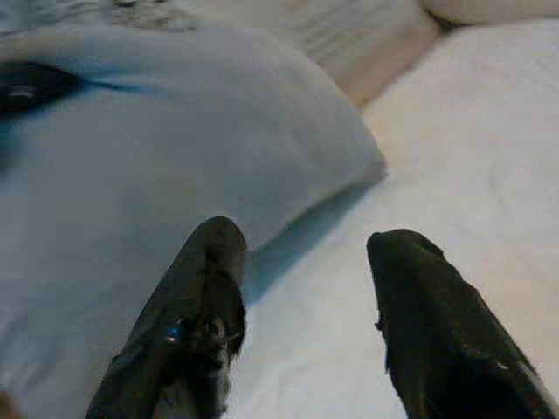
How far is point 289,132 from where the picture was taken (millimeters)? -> around 314 mm
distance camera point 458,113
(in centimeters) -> around 52.2 cm
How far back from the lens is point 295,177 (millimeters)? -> around 322 mm
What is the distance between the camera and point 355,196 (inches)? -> around 16.2 in
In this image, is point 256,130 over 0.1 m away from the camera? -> yes
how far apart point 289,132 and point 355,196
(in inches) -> around 5.4 in
